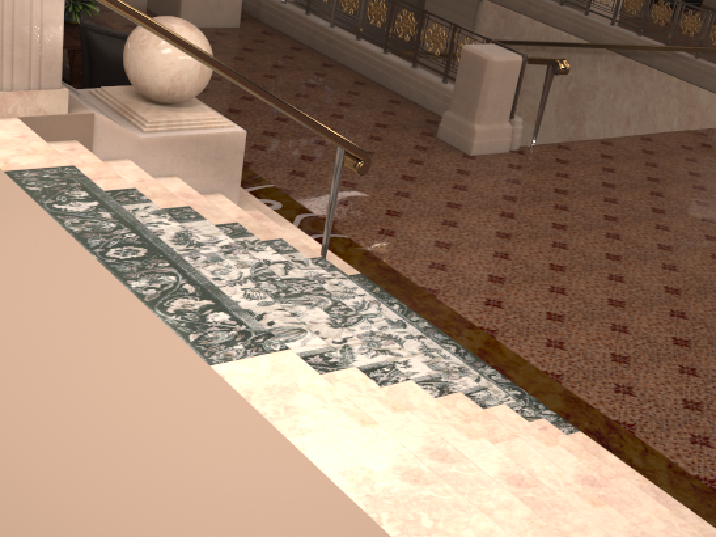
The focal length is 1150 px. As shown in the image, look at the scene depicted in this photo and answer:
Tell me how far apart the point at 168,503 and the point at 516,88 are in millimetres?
7214

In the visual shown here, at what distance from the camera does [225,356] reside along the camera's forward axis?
3978 millimetres

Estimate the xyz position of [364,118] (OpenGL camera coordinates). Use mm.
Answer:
(59, 1279, -10036)

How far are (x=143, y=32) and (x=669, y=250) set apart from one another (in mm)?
4086

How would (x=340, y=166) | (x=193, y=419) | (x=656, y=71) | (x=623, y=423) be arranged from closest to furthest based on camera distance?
(x=193, y=419)
(x=623, y=423)
(x=340, y=166)
(x=656, y=71)

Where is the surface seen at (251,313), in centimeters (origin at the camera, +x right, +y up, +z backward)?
(-42, -18, -461)

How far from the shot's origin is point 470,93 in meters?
9.53

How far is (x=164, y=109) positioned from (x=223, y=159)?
1.40 feet

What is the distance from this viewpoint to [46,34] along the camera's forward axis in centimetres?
575

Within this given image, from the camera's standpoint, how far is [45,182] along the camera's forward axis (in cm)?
511

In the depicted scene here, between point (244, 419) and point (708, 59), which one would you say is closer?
point (244, 419)

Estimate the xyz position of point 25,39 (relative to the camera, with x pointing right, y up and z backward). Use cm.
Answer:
(-160, 110, -570)

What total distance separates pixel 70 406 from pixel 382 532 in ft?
3.48

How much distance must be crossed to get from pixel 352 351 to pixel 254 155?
14.0 feet

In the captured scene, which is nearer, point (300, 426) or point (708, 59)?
point (300, 426)

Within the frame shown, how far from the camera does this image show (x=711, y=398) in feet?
20.9

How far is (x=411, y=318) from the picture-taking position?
6331mm

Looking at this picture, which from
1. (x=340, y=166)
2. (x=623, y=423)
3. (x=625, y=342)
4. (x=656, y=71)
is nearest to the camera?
(x=623, y=423)

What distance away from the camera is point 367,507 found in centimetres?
331

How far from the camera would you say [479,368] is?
234 inches

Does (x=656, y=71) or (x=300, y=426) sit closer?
(x=300, y=426)

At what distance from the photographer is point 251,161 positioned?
8.61 metres

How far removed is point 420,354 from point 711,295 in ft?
10.4
